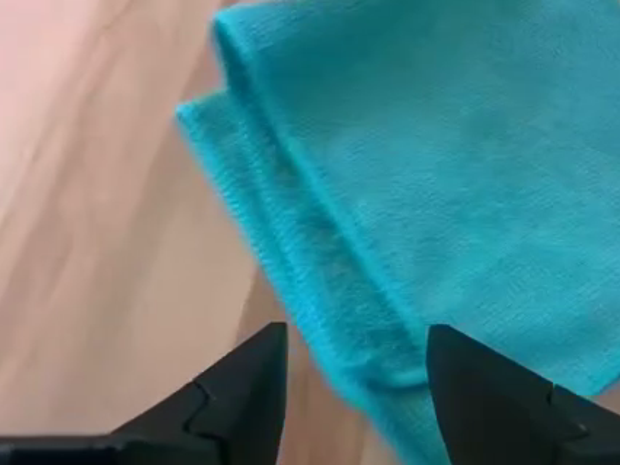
Operator: In the approach direction, what's the distance between the fingertips and the teal cloth seen at <486, 176> (metres)?
Robot: 0.057 metres
Operator: Please state the horizontal and vertical adjustment that aligns the gripper's axis with the teal cloth seen at <486, 176>. In metres, please.
Robot: 0.042 metres to the right, then 0.031 metres up
